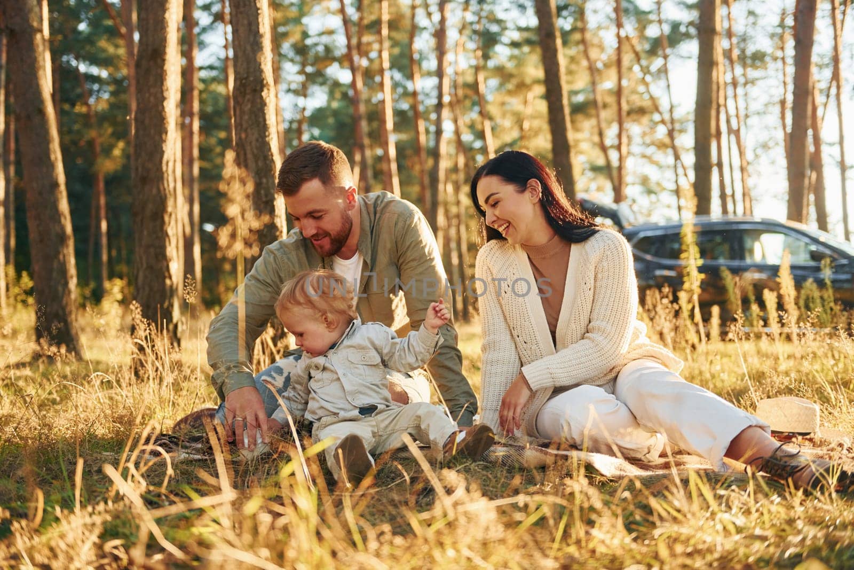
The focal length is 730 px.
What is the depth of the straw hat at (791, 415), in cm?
354.1
